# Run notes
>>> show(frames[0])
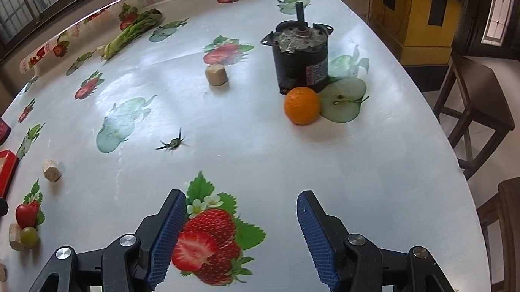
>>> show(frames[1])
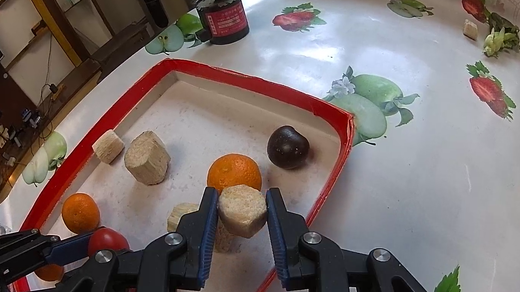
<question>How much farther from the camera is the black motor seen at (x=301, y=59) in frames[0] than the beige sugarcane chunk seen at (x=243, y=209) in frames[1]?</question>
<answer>9.8 cm</answer>
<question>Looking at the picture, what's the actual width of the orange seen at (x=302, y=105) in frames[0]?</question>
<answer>3.5 cm</answer>
